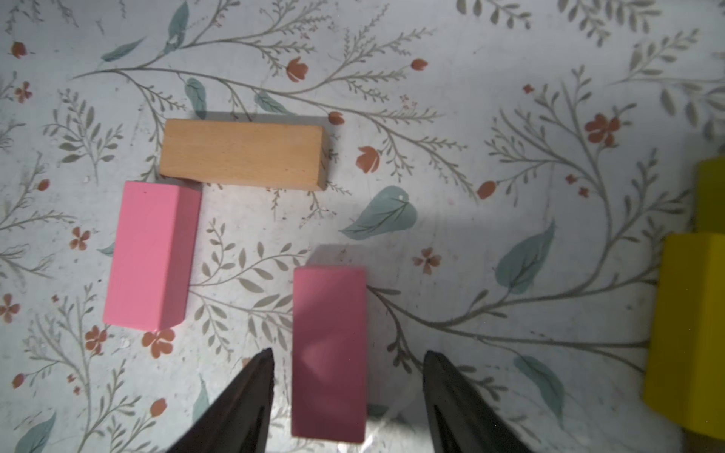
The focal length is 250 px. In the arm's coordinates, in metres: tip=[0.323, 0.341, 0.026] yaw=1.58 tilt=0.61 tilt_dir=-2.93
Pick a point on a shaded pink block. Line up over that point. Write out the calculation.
Shaded pink block: pixel (328, 313)
Spot straight below the gripper: (353, 367)
Gap right in the image: about -0.009 m
Gap up in the image: about 0.019 m
Image right, in the arm's axes = (cos(yaw), sin(yaw)) = (cos(1.58), sin(1.58)) = (-0.009, 1.000)
Image up, in the arm's axes = (-sin(yaw), cos(yaw)) = (-1.000, -0.009)
Move = gap right * image right + gap up * image up = -0.009 * (-0.009, 1.000) + 0.019 * (-1.000, -0.009) = (-0.019, -0.009) m
New position = tip + move = (0.323, 0.341) + (-0.019, -0.009) = (0.304, 0.332) m
Distance to move = sqrt((-0.019)^2 + (-0.009)^2) = 0.021 m
Already lined up (within 0.02 m)? 0.021 >= 0.02, so no
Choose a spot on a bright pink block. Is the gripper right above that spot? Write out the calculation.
Bright pink block: pixel (151, 254)
Spot straight below the gripper: (353, 367)
Gap right in the image: about -0.090 m
Gap up in the image: about 0.039 m
Image right, in the arm's axes = (cos(yaw), sin(yaw)) = (cos(1.58), sin(1.58)) = (-0.009, 1.000)
Image up, in the arm's axes = (-sin(yaw), cos(yaw)) = (-1.000, -0.009)
Move = gap right * image right + gap up * image up = -0.090 * (-0.009, 1.000) + 0.039 * (-1.000, -0.009) = (-0.038, -0.090) m
New position = tip + move = (0.323, 0.341) + (-0.038, -0.090) = (0.285, 0.251) m
Distance to move = sqrt((-0.038)^2 + (-0.090)^2) = 0.098 m
Lined up (within 0.02 m)? 0.098 >= 0.02, so no
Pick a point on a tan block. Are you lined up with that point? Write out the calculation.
Tan block: pixel (241, 155)
Spot straight below the gripper: (353, 367)
Gap right in the image: about -0.049 m
Gap up in the image: about 0.078 m
Image right, in the arm's axes = (cos(yaw), sin(yaw)) = (cos(1.58), sin(1.58)) = (-0.009, 1.000)
Image up, in the arm's axes = (-sin(yaw), cos(yaw)) = (-1.000, -0.009)
Move = gap right * image right + gap up * image up = -0.049 * (-0.009, 1.000) + 0.078 * (-1.000, -0.009) = (-0.078, -0.050) m
New position = tip + move = (0.323, 0.341) + (-0.078, -0.050) = (0.245, 0.291) m
Distance to move = sqrt((-0.078)^2 + (-0.050)^2) = 0.093 m
Lined up (within 0.02 m)? 0.093 >= 0.02, so no
